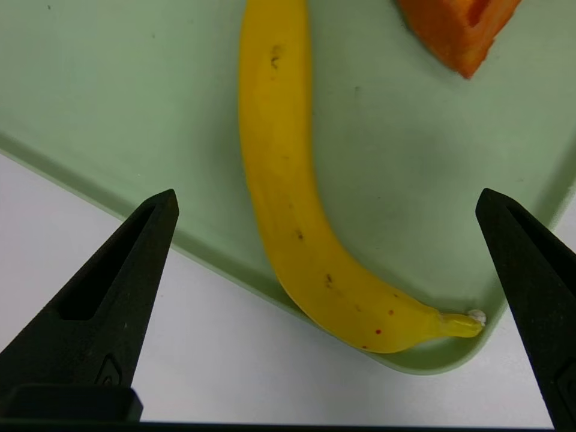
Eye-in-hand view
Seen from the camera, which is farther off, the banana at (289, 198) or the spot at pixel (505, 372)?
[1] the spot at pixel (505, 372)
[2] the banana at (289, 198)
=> [1]
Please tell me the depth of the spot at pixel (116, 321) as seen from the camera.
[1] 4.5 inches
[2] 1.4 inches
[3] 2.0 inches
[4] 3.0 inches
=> [4]
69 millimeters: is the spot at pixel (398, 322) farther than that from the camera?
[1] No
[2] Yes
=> [2]
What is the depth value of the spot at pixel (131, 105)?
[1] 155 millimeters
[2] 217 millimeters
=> [2]
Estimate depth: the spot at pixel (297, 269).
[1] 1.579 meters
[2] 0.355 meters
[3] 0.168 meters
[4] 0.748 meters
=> [3]
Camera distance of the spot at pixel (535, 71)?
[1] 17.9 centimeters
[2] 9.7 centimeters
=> [1]
